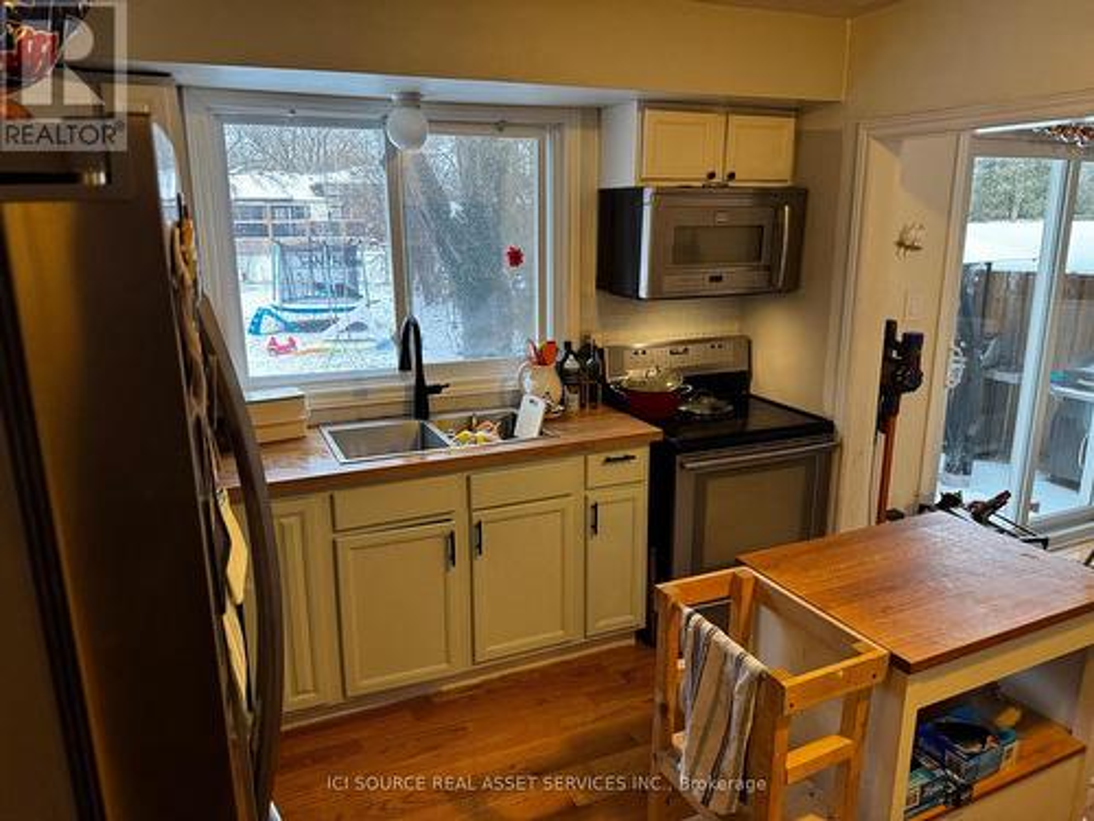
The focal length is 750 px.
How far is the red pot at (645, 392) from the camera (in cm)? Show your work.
Endpoints: (613, 387), (687, 387)
Actual span ≈ 30.4 cm
Span in the image = 687 - 613 = 74 px
Depth = focal length × actual span / span in the image = 750 × 30.4 / 74 = 308.1 cm
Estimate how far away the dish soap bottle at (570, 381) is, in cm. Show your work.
Endpoints: (566, 340), (573, 413)
Actual span ≈ 30.6 cm
Span in the image = √((573 - 566)² + (413 - 340)²) = 73 px
Depth = focal length × actual span / span in the image = 750 × 30.6 / 73 = 314.4 cm
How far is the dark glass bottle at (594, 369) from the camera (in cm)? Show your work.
Endpoints: (591, 338), (591, 408)
Actual span ≈ 29.9 cm
Span in the image = 408 - 338 = 70 px
Depth = focal length × actual span / span in the image = 750 × 29.9 / 70 = 320.4 cm
